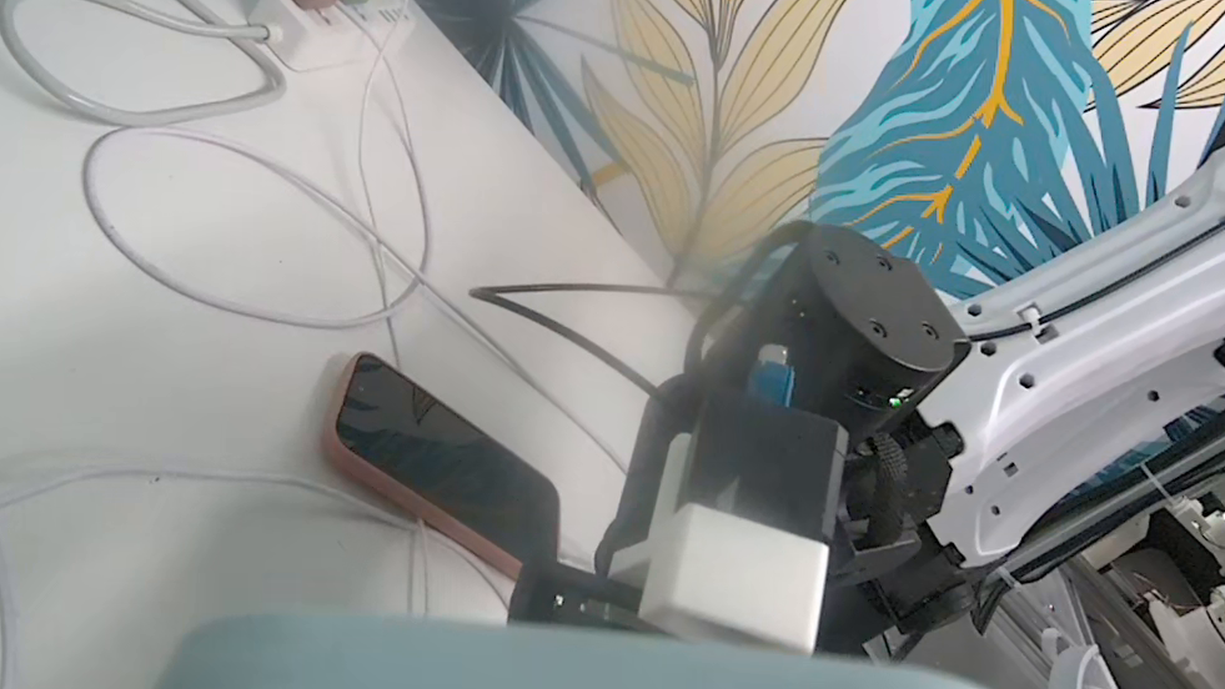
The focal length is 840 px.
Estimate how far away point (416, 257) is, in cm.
57.2
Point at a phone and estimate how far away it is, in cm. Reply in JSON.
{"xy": [402, 444], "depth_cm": 44.2}
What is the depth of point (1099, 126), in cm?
74.0
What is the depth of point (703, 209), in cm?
86.8
